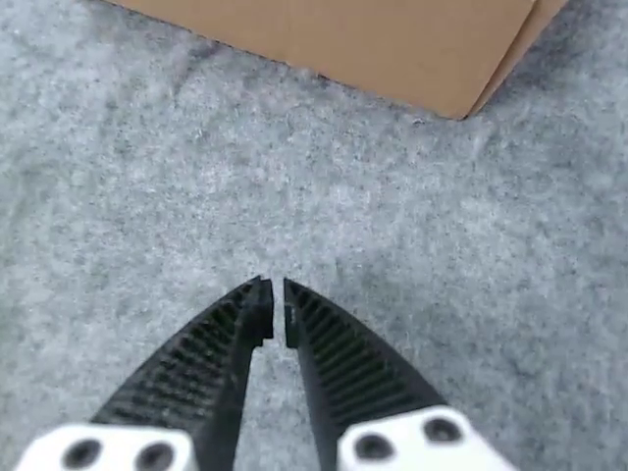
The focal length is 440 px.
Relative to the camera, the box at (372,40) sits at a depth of 6.2 inches.
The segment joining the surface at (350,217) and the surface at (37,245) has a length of 4.7 inches.
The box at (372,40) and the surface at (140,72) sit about 3.8 inches from each other.
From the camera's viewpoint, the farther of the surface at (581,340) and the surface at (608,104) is the surface at (608,104).
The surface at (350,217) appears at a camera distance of 6.5 inches.
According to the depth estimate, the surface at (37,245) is 6.7 inches from the camera.
